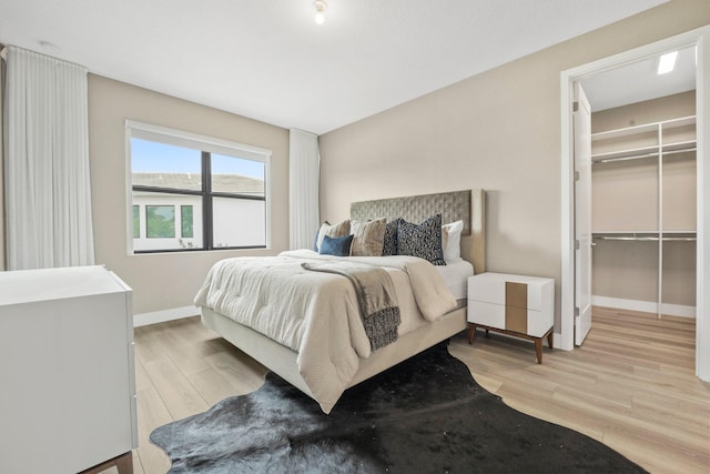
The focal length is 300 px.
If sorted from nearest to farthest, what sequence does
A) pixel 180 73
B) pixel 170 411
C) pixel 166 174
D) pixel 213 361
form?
pixel 170 411
pixel 213 361
pixel 180 73
pixel 166 174

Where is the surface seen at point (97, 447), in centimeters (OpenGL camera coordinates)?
(-90, -73, -105)

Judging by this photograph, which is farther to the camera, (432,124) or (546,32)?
(432,124)

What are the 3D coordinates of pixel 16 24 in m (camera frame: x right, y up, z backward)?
(-2.58, 1.61, -2.29)

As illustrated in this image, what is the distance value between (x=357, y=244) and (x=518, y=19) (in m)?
2.24

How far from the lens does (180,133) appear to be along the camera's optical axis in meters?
3.55

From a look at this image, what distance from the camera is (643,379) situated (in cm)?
202

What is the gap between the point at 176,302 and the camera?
11.7 ft

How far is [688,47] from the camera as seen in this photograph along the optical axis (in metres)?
2.07

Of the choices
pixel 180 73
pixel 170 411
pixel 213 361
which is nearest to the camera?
pixel 170 411

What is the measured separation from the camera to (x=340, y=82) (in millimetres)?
3230

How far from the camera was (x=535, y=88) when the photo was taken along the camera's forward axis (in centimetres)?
271

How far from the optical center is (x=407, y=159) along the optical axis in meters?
3.73

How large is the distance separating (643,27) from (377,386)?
3.20 metres

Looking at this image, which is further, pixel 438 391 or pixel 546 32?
pixel 546 32

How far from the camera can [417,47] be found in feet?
8.52

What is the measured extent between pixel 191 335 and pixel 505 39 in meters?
3.92

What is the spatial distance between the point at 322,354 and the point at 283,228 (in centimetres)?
325

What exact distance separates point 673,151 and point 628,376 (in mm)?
2923

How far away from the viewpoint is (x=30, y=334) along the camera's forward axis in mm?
929

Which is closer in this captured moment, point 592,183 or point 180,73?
point 180,73

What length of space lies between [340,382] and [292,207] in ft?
11.1

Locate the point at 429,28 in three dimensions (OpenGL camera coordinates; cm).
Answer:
(59, 164, -236)
